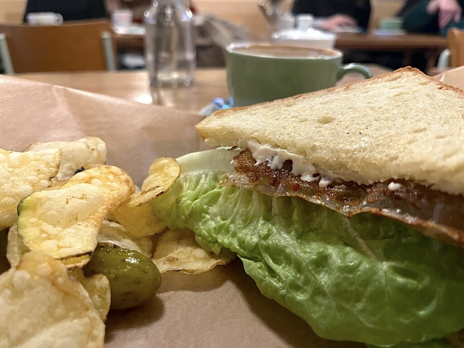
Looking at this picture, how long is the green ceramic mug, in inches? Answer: 4.8
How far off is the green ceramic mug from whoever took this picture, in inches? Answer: 19.5
